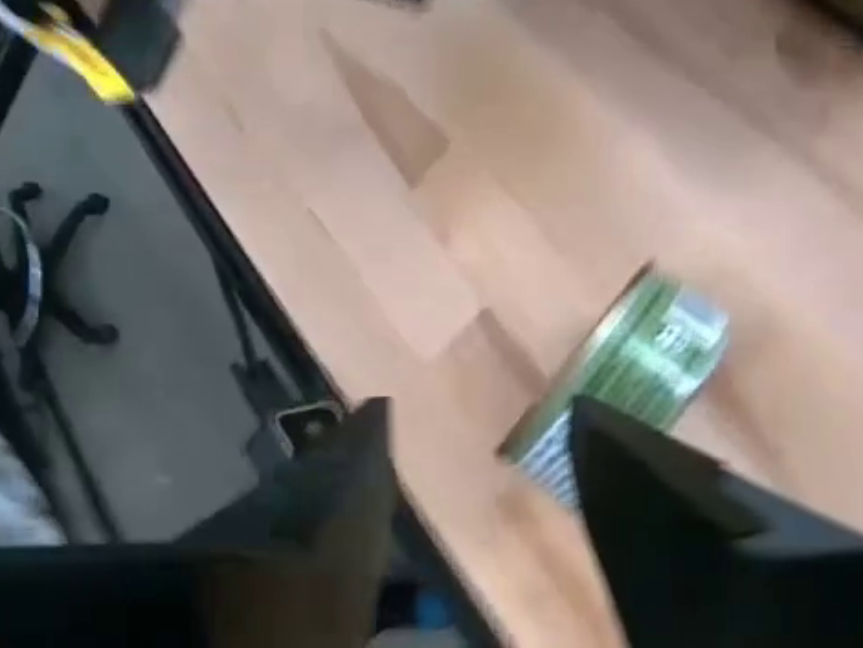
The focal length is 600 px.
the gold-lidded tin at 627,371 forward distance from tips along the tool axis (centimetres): 6.1
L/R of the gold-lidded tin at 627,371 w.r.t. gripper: right
